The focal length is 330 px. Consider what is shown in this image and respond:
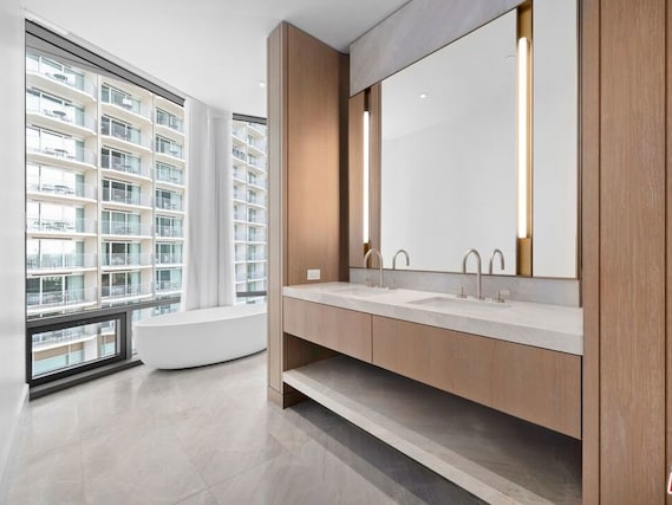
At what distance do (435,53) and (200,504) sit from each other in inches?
109

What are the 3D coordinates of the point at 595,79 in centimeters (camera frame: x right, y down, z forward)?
(75, -50, 94)

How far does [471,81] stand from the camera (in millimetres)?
1939

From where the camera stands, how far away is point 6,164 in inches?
77.4

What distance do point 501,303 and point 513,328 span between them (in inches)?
23.0

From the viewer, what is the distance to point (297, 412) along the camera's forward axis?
2.39 m

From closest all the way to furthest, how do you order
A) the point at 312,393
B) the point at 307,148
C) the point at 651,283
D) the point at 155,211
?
the point at 651,283 → the point at 312,393 → the point at 307,148 → the point at 155,211

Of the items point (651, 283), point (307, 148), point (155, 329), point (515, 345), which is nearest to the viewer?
point (651, 283)

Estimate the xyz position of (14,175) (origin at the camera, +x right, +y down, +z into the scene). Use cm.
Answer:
(-201, -48, 217)

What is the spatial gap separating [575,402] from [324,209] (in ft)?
6.59

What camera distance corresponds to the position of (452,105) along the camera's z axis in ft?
6.70

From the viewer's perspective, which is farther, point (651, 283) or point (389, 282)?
point (389, 282)

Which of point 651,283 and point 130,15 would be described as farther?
point 130,15

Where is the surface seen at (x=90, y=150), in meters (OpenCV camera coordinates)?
(-2.16, -0.90, 3.03)

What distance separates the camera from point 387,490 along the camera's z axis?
5.22 ft

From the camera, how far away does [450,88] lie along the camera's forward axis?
6.73ft

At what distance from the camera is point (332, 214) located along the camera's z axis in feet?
8.86

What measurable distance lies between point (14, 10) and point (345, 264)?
267 cm

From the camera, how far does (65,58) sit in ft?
9.06

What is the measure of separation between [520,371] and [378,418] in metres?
0.86

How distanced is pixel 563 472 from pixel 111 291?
3588 millimetres

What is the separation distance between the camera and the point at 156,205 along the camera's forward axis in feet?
11.8

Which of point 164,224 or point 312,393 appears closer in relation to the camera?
point 312,393
